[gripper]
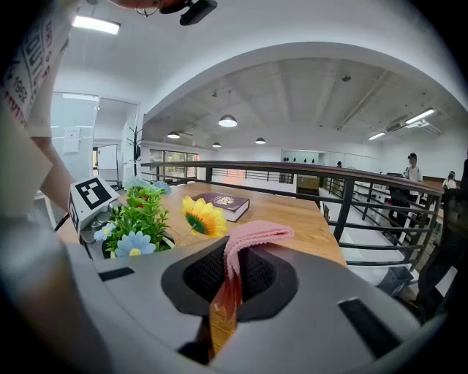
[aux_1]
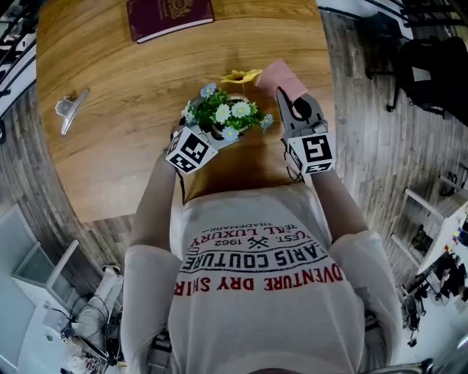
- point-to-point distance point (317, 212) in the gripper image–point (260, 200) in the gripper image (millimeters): 310
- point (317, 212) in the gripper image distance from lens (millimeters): 463
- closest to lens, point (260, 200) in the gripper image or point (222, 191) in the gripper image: point (260, 200) in the gripper image
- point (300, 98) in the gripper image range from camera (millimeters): 3009
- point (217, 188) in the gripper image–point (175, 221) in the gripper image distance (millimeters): 557
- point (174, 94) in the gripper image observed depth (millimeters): 1389
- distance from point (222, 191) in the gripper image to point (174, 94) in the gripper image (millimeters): 1872
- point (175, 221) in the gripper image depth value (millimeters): 347
